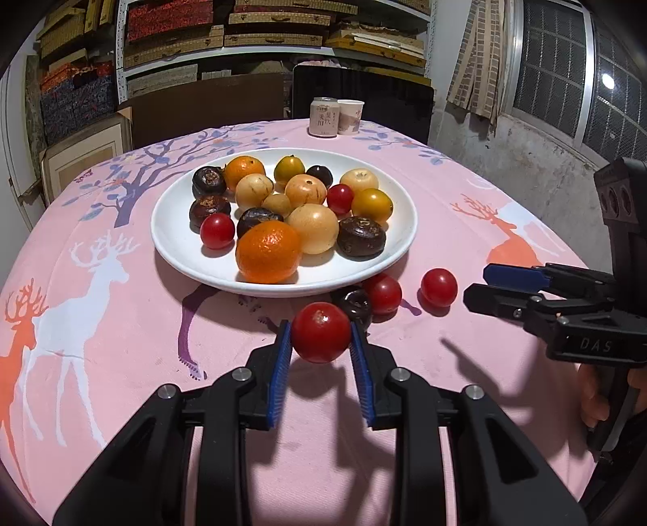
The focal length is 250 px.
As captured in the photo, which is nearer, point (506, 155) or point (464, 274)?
point (464, 274)

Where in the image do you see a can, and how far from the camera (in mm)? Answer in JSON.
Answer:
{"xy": [323, 117], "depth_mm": 470}

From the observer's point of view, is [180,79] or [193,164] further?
[180,79]

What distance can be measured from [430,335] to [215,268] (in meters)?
0.172

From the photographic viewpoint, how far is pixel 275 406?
0.071 m

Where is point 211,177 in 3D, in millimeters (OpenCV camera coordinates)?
(-122, -102, 250)

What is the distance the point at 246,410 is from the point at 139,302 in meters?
0.155

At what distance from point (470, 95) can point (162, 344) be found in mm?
1745

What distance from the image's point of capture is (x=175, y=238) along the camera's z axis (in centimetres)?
19.2

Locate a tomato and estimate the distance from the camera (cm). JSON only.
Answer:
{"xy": [321, 331], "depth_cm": 10.7}

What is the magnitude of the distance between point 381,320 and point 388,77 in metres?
1.558

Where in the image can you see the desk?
(101, 323)

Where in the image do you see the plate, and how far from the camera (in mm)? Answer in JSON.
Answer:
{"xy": [170, 239], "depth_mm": 182}

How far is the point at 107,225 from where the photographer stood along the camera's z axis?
0.225m

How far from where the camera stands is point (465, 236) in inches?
10.37

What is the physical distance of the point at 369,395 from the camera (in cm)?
7.2

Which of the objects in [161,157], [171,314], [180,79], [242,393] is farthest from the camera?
[180,79]

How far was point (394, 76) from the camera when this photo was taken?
1195 mm

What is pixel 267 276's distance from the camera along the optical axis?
0.156m

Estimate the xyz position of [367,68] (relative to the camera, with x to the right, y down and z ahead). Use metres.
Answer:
(0.299, -1.236, 1.165)

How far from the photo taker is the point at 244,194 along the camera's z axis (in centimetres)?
21.7
